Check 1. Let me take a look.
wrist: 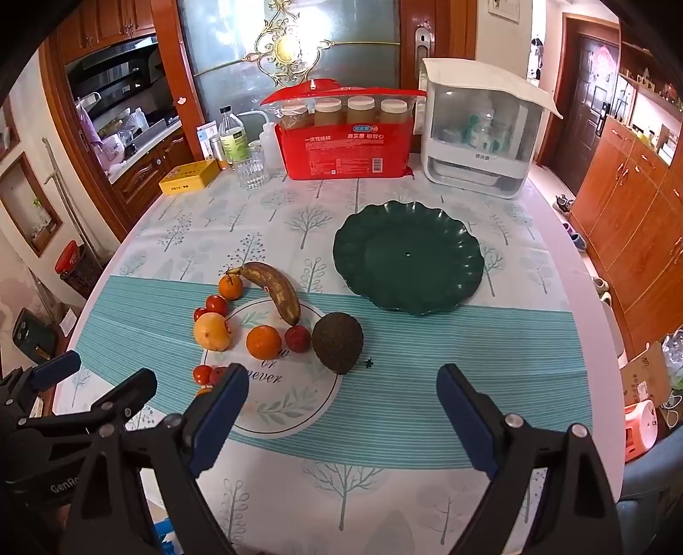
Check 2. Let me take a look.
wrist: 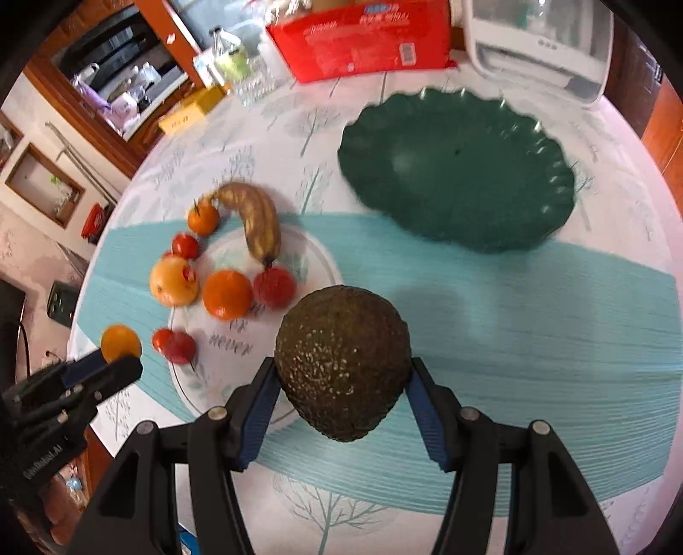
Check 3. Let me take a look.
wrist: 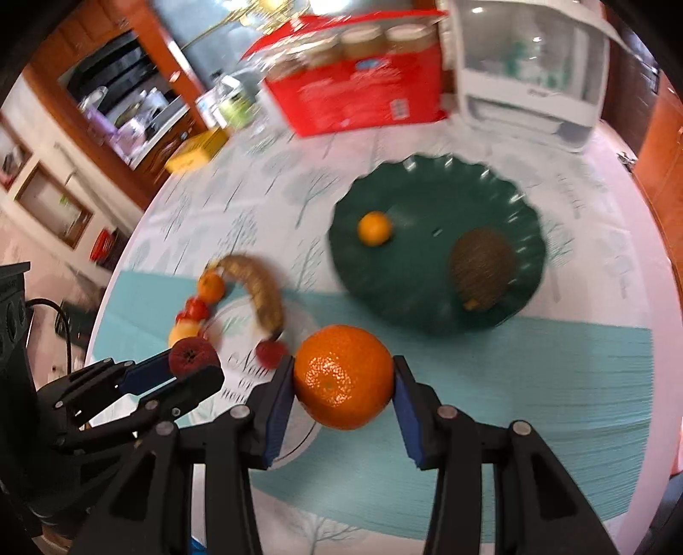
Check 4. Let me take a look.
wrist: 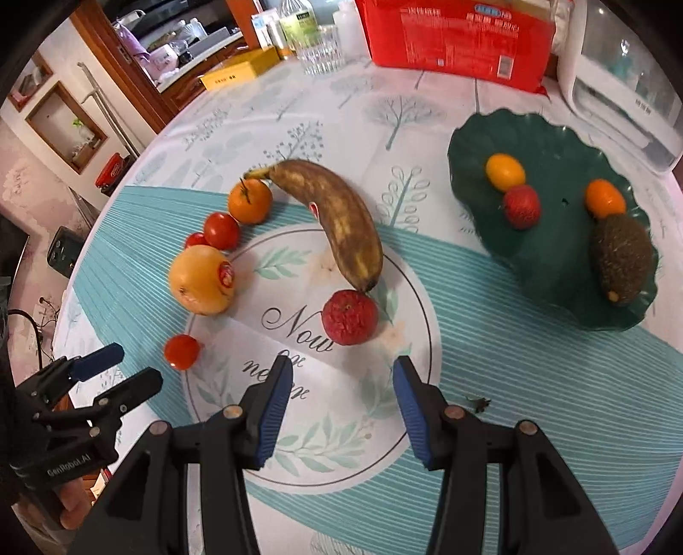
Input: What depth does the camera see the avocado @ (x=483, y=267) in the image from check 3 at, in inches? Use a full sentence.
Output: The camera's distance to the avocado @ (x=483, y=267) in the image from check 3 comes out to 7.6 inches.
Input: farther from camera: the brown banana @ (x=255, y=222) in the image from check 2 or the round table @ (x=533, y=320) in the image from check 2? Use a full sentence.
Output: Between the brown banana @ (x=255, y=222) in the image from check 2 and the round table @ (x=533, y=320) in the image from check 2, the greater distance from the camera belongs to the brown banana.
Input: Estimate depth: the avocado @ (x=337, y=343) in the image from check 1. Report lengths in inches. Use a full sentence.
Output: From the look of it, the avocado @ (x=337, y=343) in the image from check 1 is 11.3 inches from the camera.
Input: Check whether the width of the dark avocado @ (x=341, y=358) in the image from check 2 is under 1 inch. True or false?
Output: False
